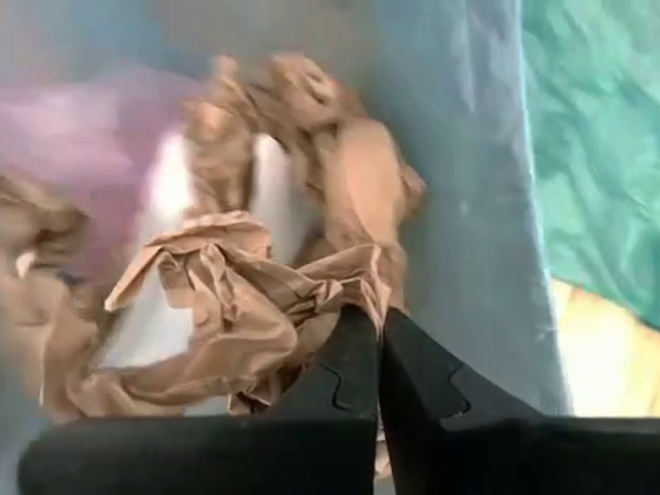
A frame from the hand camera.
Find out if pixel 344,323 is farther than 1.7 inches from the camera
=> Yes
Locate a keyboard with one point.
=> Not found
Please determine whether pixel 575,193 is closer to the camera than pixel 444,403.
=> No
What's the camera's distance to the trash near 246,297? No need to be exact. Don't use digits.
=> Four inches
